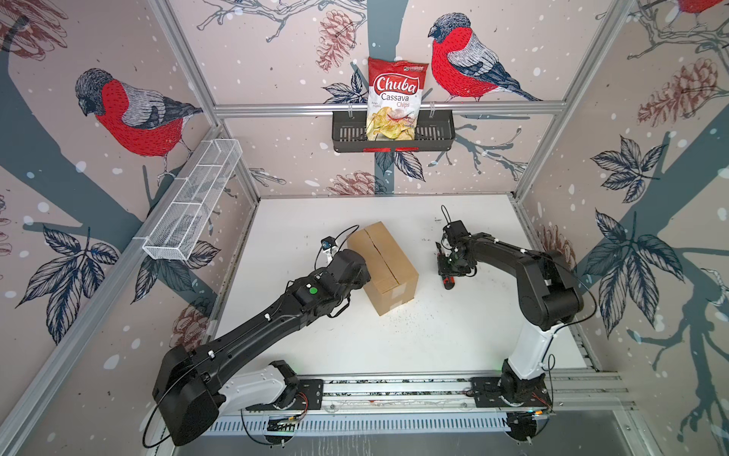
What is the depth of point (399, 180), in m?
1.230
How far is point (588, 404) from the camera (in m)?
0.733
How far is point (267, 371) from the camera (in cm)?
62.1
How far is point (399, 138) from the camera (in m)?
0.892
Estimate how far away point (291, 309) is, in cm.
50.7
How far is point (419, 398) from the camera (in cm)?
75.0
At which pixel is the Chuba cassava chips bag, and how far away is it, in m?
(387, 121), 0.890 m
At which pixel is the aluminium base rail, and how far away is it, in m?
(400, 395), 0.756 m
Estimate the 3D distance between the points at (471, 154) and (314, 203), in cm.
71.1
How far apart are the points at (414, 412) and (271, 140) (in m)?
1.016
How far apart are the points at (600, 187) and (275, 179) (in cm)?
117.1
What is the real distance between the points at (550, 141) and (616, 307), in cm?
59.8
